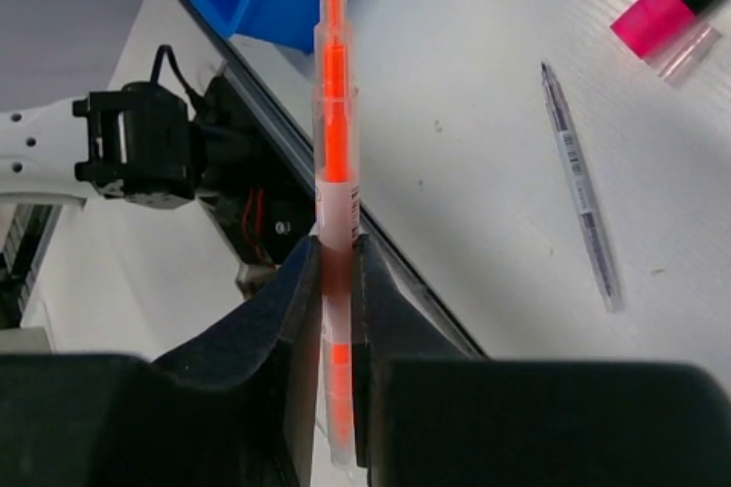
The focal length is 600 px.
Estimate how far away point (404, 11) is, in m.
0.432
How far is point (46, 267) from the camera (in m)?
0.870
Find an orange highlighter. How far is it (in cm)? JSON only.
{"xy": [337, 137], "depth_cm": 13.2}
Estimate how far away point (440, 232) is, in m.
0.397
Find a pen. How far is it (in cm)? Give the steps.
Position in the image: (594, 233)
Endpoints: (544, 62), (616, 311)
Span in pixels = sqrt((616 - 544)**2 + (311 - 62)**2) = 259 px
True span ~ 14.6 cm
Distance = focal length * true span / span in pixels = 600 * 14.6 / 259 = 33.8 cm
